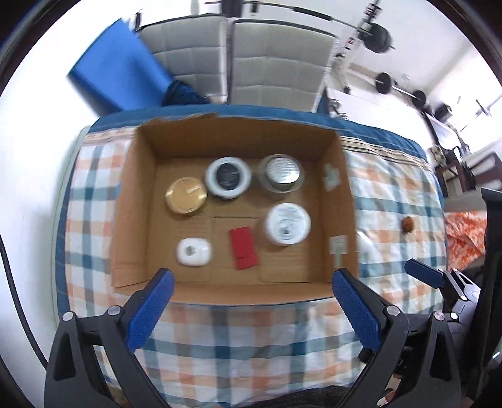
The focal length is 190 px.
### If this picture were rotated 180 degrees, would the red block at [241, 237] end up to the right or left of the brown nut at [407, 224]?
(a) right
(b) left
a

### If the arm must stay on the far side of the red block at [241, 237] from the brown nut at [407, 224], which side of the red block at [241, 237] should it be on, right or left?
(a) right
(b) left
b

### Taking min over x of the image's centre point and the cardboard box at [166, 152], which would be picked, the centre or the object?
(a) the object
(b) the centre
a

